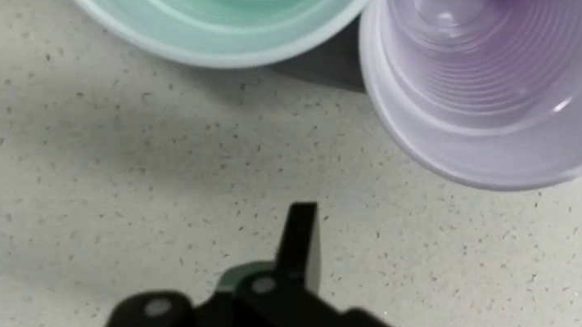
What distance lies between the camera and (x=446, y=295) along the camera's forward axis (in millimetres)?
335

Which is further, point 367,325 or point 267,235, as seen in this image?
point 267,235

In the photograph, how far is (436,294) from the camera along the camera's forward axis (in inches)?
13.15

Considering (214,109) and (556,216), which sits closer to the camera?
(214,109)

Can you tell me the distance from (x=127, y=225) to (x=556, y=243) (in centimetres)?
23.1

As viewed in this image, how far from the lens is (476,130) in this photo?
7.85 inches

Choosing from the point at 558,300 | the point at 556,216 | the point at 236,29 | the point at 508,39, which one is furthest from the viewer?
the point at 558,300

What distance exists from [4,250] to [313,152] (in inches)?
6.36

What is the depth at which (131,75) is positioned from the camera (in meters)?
0.285

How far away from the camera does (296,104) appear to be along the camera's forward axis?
29.1cm

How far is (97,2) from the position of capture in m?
0.152

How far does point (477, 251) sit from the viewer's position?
32.3 centimetres

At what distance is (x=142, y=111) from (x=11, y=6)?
0.225 feet

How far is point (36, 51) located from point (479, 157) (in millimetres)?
202

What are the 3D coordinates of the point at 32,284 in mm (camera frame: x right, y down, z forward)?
(-131, 62, 328)

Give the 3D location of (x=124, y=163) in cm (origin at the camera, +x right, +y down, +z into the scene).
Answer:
(-7.9, 0.0, 30.2)

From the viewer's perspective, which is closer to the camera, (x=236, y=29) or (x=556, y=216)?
(x=236, y=29)

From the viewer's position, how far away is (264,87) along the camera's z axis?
287 millimetres

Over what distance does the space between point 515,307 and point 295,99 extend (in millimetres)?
180

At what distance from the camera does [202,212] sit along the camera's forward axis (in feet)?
1.025

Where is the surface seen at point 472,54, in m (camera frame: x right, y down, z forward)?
(0.082, -0.049, 0.260)

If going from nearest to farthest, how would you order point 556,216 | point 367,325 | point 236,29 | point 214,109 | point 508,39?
point 367,325, point 236,29, point 508,39, point 214,109, point 556,216

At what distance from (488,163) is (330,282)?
0.543 ft
